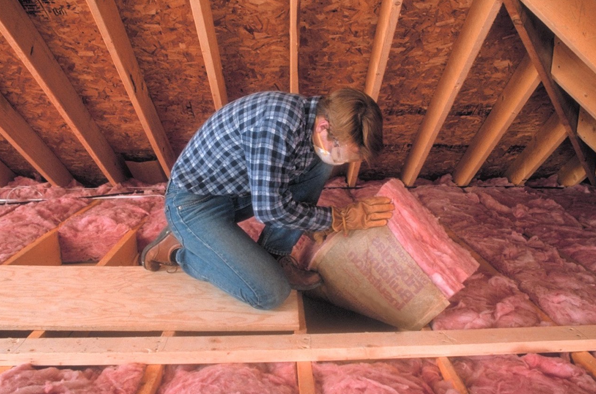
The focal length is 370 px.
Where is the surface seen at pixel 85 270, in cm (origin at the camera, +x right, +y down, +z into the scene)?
(-118, 41, 203)

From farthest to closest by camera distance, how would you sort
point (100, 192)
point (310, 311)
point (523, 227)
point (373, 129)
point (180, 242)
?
point (100, 192), point (523, 227), point (310, 311), point (180, 242), point (373, 129)

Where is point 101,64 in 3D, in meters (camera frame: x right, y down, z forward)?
(-1.34, -0.90, 2.56)

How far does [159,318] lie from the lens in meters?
1.71

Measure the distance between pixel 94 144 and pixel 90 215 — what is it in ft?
1.94

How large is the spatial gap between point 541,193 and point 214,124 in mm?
3107

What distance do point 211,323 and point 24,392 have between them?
28.2 inches

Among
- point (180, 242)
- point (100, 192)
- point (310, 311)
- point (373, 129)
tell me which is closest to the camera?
point (373, 129)

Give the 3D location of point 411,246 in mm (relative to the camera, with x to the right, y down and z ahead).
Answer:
(498, 219, 1623)

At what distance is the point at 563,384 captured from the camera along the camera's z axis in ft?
4.80

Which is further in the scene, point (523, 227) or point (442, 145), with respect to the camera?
point (442, 145)

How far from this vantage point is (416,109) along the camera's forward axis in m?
2.90

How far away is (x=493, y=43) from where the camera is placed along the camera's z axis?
2426mm

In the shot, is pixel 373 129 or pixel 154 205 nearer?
pixel 373 129

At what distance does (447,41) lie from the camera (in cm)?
241

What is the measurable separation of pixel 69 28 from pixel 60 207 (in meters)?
1.40

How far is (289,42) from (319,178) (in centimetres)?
101

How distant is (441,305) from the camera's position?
1603 millimetres

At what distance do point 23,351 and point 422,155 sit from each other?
2734 millimetres

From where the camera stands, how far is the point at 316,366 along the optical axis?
153 cm

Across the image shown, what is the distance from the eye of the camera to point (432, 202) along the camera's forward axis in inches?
121

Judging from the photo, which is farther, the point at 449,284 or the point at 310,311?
the point at 310,311

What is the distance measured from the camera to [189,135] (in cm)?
315
